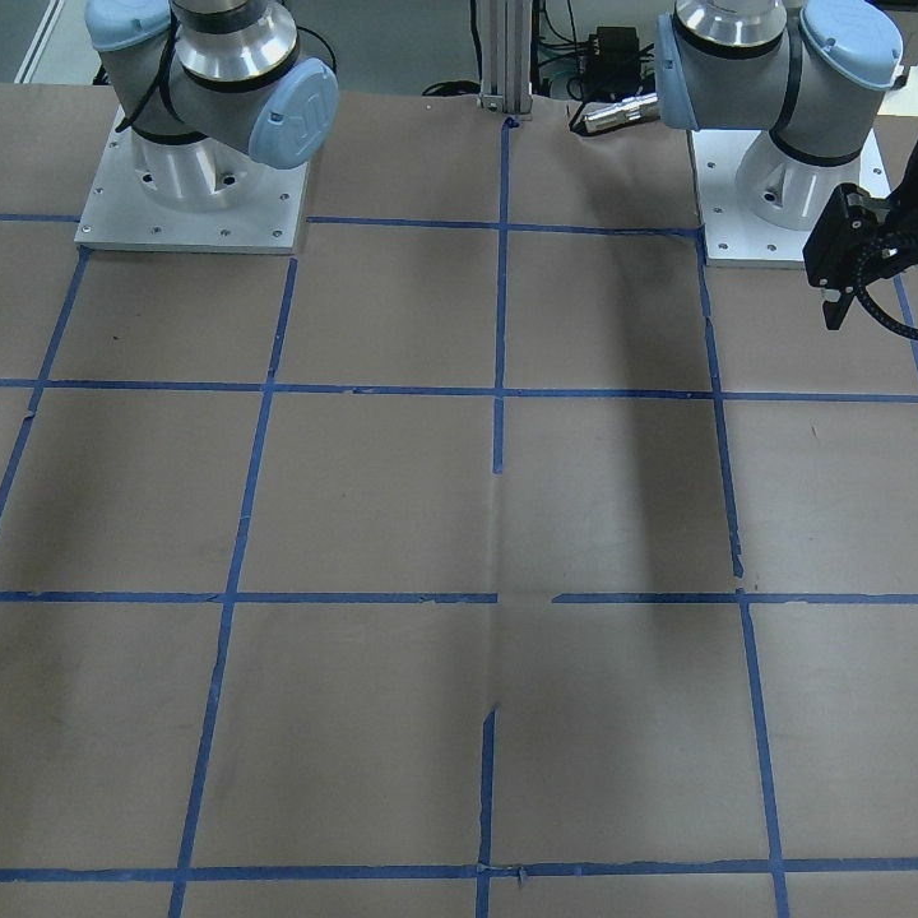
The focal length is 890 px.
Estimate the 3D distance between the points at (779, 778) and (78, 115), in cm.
116.1
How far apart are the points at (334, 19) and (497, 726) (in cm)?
214.8
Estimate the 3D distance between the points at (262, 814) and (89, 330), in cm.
57.5
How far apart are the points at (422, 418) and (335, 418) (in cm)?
9.1
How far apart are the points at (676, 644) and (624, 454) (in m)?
0.211
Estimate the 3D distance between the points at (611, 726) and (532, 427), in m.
0.323
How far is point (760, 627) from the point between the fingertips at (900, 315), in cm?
37.2
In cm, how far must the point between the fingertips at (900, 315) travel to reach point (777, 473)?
37.4
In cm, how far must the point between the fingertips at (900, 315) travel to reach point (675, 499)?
37.4
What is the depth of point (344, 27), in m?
2.317
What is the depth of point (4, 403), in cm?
93.8
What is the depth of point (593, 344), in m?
1.010
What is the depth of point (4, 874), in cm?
71.7
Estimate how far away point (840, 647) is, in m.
0.844
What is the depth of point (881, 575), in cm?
88.2
